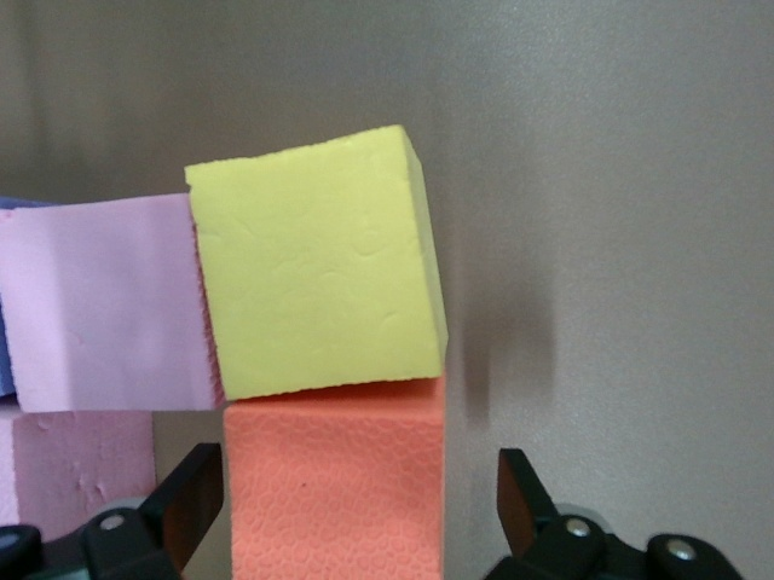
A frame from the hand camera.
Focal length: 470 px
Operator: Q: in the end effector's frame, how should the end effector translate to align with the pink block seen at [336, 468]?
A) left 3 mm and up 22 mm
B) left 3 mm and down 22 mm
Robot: A
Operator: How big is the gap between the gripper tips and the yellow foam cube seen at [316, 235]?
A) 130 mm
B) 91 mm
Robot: B
